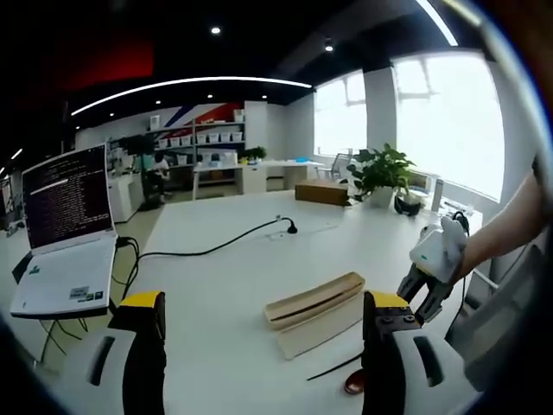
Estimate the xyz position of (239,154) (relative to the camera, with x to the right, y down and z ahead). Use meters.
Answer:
(-0.686, -1.173, 3.651)

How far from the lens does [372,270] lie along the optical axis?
43.0cm

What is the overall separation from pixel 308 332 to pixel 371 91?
3.468 metres

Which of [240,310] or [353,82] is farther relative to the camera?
[353,82]

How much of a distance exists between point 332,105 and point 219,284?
15.079ft

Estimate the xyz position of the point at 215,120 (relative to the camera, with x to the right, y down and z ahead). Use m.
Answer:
(-1.898, -2.991, 5.356)

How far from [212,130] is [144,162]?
266.7 cm

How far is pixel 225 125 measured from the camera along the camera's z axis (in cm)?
540.6

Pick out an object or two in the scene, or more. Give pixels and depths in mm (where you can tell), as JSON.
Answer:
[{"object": "spoon", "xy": [353, 380]}, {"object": "potted plant", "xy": [380, 172], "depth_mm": 885}, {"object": "black cable", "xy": [207, 251]}, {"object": "laptop", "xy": [66, 242]}, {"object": "case", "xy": [315, 296], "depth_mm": 351}]

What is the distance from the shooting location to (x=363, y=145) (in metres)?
3.113

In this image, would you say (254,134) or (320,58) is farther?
(254,134)

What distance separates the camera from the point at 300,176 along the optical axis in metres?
3.733

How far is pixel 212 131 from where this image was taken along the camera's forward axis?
209.78 inches

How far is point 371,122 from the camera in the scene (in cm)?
254.6

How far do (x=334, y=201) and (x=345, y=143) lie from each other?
3212 mm

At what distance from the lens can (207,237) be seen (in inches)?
24.68

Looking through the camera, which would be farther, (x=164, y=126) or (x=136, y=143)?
(x=164, y=126)

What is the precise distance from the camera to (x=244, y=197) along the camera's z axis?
113.3 cm
